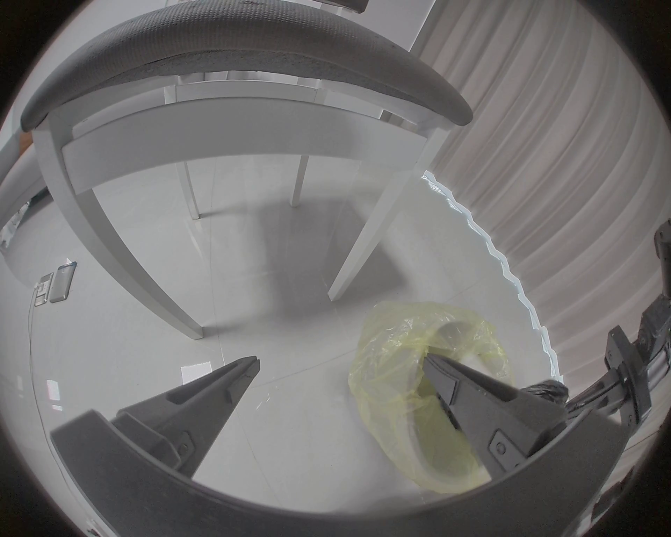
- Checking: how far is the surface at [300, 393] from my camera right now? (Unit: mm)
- It's roughly 319 mm from the lens.
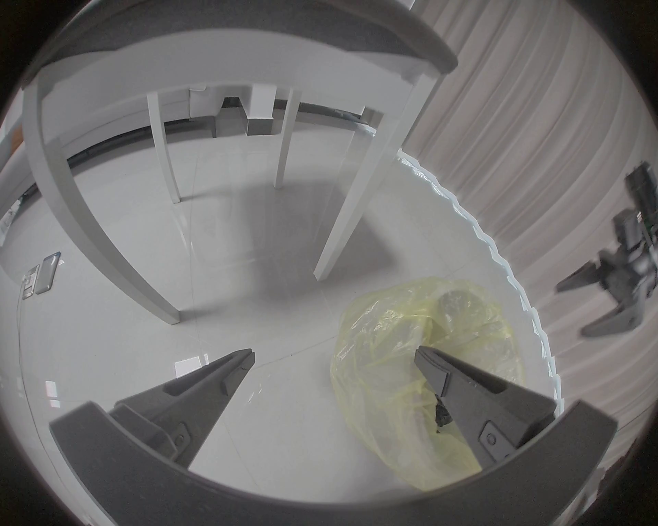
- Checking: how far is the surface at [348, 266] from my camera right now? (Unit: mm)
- It's roughly 474 mm from the lens.
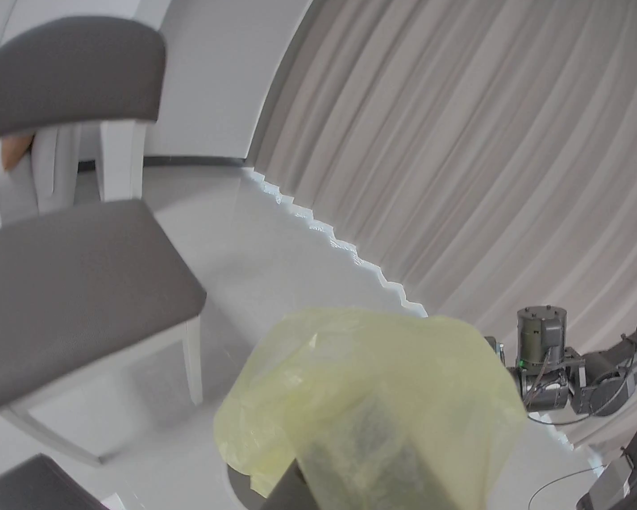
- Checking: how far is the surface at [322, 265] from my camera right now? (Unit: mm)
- It's roughly 1328 mm from the lens.
